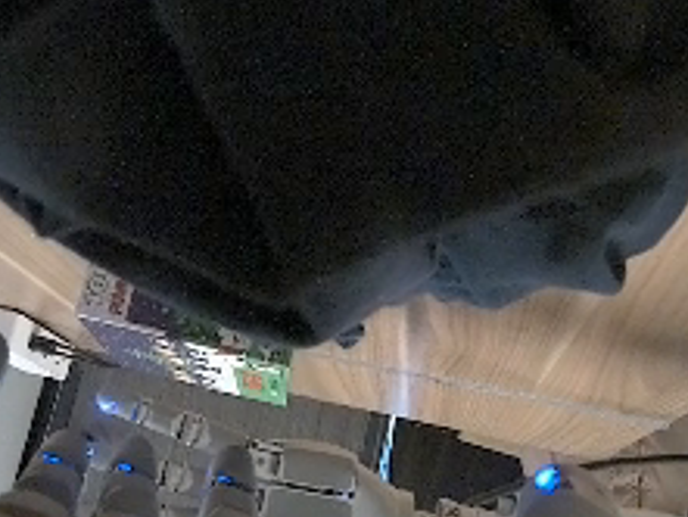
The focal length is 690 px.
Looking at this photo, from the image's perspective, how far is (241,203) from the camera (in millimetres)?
68

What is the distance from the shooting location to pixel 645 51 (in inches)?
2.76

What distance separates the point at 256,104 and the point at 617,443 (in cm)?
68.5

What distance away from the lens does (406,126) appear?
0.064 m

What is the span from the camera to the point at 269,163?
0.205ft

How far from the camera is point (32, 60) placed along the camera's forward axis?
73mm

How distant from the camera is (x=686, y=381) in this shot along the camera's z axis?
465 mm

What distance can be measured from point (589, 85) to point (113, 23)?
46mm

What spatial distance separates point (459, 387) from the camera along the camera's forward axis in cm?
61.3

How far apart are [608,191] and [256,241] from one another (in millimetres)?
140

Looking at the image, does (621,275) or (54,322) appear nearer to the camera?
(621,275)

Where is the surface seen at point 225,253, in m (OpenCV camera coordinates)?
(-0.012, 0.000, 0.068)

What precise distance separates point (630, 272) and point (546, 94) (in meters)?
0.303

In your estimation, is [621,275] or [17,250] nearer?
[621,275]

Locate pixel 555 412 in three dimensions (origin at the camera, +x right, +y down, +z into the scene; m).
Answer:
(0.181, 0.127, 0.616)

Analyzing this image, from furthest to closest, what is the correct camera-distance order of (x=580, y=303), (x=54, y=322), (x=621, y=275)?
(x=54, y=322)
(x=580, y=303)
(x=621, y=275)

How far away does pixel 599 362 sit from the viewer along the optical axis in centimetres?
47.6

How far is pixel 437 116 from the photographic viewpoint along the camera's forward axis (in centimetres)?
6.5

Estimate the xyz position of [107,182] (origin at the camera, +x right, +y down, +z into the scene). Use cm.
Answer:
(-2.4, -0.7, 7.0)

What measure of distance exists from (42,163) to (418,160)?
0.040 m

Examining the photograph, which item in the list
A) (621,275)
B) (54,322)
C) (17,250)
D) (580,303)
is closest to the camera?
(621,275)
